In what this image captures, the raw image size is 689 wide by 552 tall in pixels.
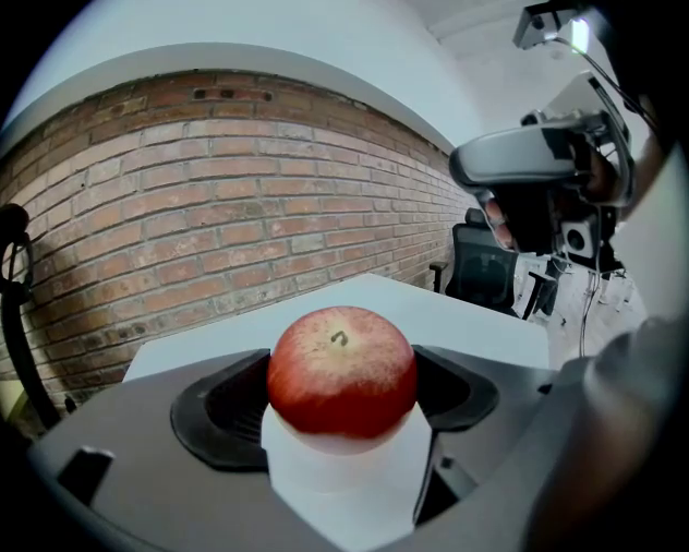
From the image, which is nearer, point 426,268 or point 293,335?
point 293,335

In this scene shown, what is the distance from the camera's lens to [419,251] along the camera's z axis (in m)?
0.886

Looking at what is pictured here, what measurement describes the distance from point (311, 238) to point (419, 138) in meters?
0.861

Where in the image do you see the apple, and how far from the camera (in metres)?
(341,369), 0.056 metres

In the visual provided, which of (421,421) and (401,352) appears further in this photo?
(421,421)

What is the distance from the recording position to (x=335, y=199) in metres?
0.497

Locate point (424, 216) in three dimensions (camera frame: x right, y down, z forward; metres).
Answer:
(0.458, -0.341, 0.858)

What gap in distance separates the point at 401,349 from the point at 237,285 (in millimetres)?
430

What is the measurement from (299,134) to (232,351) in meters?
0.569

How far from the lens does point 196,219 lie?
0.288 m

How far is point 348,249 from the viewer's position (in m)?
0.570

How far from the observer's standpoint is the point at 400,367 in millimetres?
61

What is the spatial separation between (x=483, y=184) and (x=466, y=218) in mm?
1334

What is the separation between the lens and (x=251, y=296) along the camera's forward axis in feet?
1.324

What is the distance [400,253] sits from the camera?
772mm

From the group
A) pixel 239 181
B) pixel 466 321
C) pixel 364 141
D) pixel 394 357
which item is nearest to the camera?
pixel 394 357

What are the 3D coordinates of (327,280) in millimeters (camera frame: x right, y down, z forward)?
(-56, 16, 544)

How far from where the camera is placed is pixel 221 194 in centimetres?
31.0
